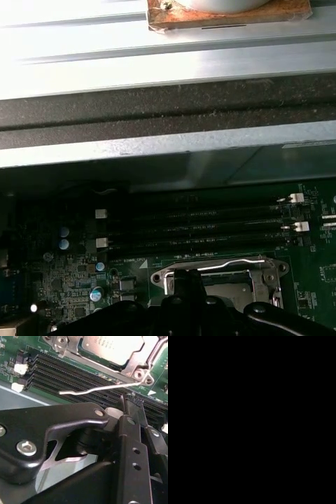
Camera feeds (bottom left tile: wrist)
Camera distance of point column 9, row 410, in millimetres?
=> The depth is 90 mm.
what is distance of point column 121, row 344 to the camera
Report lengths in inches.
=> Maybe 6.5 in.
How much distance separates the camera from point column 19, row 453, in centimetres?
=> Roughly 7.3 cm from the viewpoint.
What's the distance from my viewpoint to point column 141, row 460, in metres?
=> About 0.087 m from the camera.
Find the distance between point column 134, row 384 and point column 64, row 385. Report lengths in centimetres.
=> Estimated: 6.6 cm.
